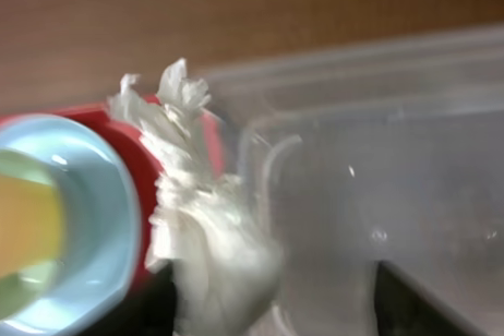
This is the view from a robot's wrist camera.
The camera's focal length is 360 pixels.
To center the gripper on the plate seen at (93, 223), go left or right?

left

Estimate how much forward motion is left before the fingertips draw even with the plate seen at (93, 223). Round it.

15 cm

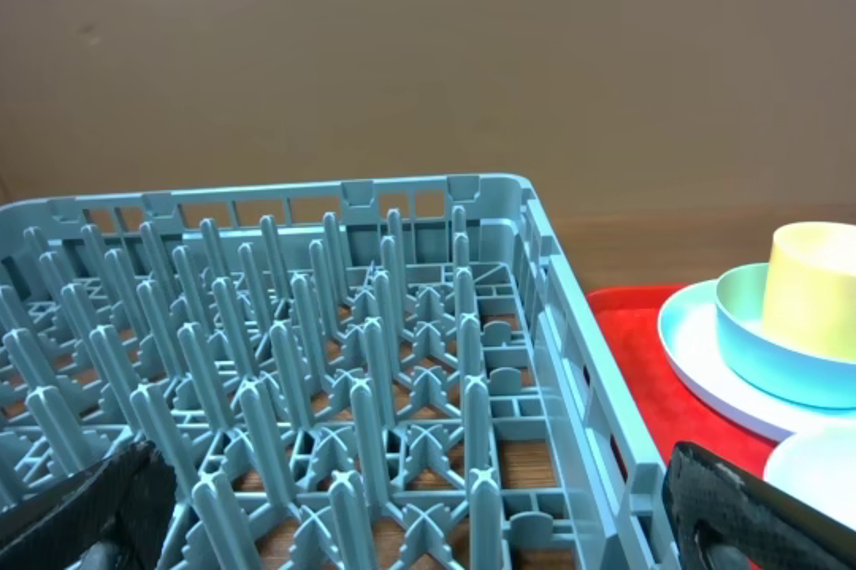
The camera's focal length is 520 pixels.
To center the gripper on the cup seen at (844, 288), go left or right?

right

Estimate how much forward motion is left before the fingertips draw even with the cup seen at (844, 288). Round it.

19 cm

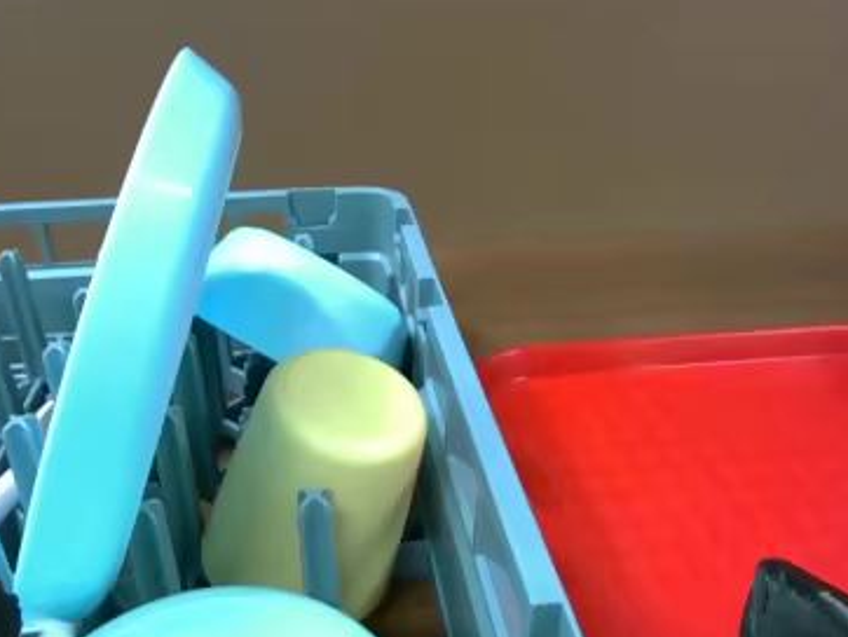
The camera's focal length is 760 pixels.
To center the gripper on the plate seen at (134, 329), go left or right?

left

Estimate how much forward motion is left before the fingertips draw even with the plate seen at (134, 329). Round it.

9 cm

